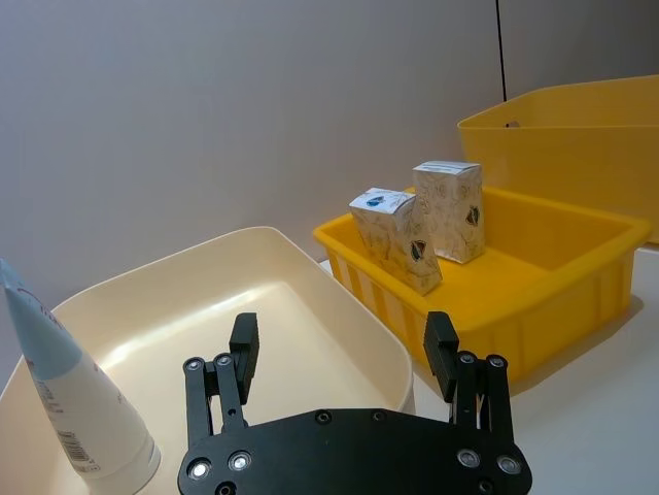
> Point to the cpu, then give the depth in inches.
I can't spot any cpu.
> How much more depth does pixel <73, 109> have than the tube located at <62, 414>? Answer in a sentence.
The additional distance from the camera to pixel <73, 109>, beyond the tube located at <62, 414>, is 5.7 inches.
> Please determine how far apart pixel <308, 298> and pixel <148, 273> are. Answer in a sentence.
In the real scene, pixel <308, 298> and pixel <148, 273> are separated by 7.3 inches, point to point.
> Distance of pixel <107, 171> from the lens? Answer in a sentence.
From where the picture was taken, pixel <107, 171> is about 15.9 inches away.
